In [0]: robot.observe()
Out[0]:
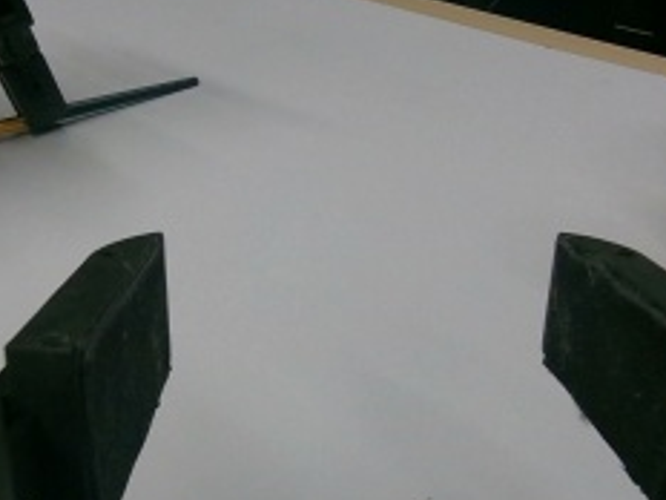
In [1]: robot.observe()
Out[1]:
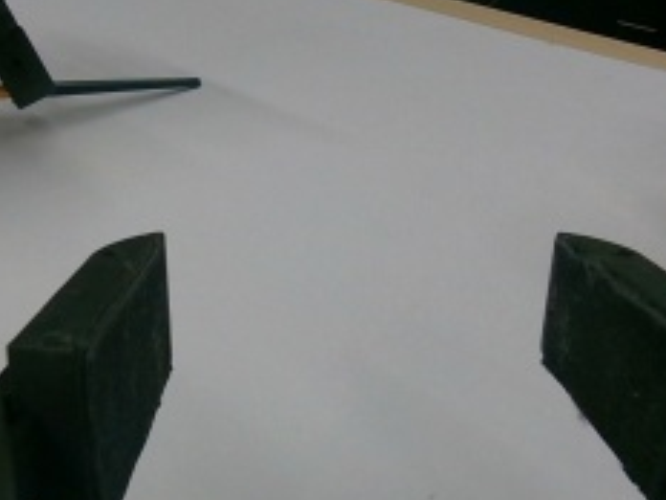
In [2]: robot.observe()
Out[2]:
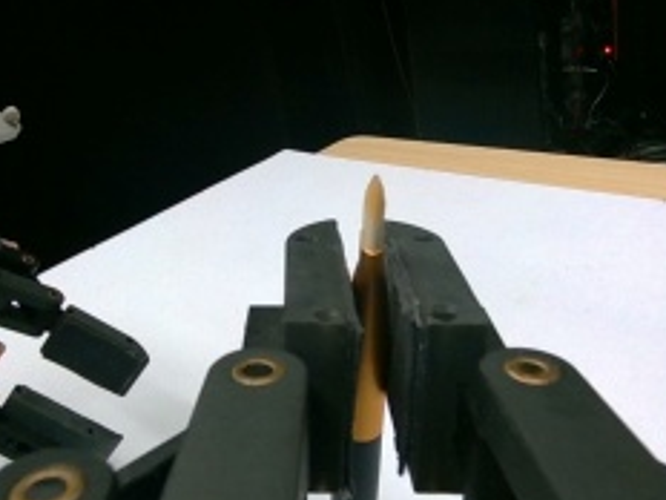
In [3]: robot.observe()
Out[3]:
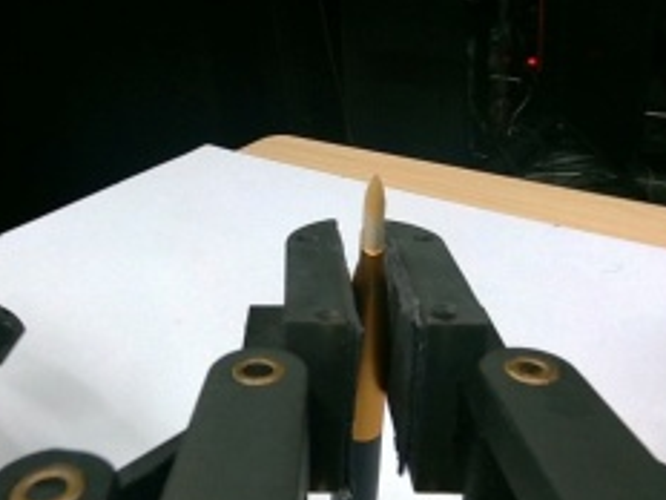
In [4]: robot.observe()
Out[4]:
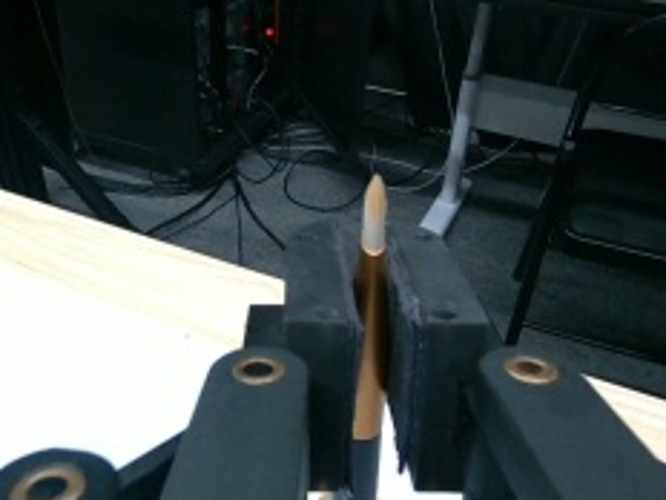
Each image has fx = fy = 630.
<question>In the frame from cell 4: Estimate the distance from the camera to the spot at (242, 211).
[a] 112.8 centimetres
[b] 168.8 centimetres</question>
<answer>[b]</answer>
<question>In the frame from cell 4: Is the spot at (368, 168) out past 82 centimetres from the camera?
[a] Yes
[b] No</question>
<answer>[a]</answer>
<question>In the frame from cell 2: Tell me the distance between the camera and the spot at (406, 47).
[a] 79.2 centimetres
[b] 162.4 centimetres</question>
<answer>[b]</answer>
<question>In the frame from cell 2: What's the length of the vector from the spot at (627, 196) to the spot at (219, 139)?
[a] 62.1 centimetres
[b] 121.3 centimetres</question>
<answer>[b]</answer>
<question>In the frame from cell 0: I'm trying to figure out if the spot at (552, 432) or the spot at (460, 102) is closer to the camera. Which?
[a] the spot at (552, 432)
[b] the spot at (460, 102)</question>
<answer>[a]</answer>
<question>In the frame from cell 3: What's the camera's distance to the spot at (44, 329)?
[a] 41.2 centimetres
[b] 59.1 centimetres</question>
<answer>[a]</answer>
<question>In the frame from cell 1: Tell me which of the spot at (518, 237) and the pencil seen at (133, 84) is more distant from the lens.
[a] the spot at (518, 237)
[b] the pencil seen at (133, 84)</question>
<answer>[b]</answer>
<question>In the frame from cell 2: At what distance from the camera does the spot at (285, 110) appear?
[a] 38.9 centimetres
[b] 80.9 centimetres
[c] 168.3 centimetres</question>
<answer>[c]</answer>
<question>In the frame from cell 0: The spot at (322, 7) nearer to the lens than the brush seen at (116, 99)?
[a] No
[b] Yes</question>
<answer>[a]</answer>
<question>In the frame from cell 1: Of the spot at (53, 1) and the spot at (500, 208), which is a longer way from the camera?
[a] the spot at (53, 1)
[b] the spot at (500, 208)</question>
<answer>[a]</answer>
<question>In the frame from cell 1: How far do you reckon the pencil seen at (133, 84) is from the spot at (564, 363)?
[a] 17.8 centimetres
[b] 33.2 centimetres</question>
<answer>[b]</answer>
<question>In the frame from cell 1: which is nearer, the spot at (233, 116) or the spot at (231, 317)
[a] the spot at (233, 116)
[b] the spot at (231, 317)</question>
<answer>[b]</answer>
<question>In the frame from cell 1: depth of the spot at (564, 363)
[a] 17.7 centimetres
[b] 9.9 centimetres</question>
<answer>[b]</answer>
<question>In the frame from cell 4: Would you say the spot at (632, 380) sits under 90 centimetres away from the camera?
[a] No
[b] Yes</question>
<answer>[a]</answer>
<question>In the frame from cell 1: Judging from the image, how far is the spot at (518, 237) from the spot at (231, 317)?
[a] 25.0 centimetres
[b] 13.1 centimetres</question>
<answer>[b]</answer>
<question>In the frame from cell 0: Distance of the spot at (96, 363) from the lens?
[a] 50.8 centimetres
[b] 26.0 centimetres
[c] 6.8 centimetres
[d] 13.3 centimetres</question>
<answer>[c]</answer>
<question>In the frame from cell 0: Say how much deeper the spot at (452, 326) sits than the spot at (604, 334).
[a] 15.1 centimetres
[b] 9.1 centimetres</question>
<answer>[a]</answer>
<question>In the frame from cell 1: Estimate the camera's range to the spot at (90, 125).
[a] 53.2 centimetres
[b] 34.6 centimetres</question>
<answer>[b]</answer>
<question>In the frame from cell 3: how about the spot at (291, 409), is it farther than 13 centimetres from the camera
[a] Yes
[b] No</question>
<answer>[b]</answer>
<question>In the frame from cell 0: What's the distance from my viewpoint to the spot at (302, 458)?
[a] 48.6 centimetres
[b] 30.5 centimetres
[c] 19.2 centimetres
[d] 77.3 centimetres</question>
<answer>[c]</answer>
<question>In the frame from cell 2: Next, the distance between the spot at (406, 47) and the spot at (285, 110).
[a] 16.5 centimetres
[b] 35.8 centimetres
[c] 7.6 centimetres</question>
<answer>[b]</answer>
